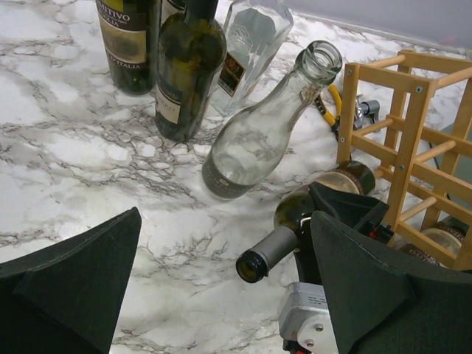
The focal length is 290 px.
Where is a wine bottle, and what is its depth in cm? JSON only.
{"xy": [192, 42], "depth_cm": 28.6}
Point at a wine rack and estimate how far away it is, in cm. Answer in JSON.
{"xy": [400, 164], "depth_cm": 37.6}
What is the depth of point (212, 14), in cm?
26.6
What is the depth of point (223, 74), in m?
0.42
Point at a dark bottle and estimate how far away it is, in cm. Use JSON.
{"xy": [127, 20], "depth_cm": 32.3}
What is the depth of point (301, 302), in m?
0.20
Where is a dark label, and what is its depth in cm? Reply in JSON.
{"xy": [233, 71], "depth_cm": 40.3}
